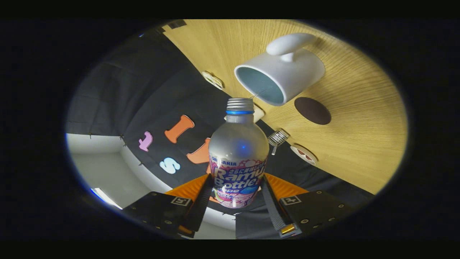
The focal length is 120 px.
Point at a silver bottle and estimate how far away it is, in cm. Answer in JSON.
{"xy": [238, 151], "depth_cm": 10.0}
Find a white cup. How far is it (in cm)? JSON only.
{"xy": [284, 72], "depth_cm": 8.5}
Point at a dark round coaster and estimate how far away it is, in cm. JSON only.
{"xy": [312, 110], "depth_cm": 22.5}
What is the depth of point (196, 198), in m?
0.086
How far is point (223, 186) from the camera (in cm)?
11.7
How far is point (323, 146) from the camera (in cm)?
31.9
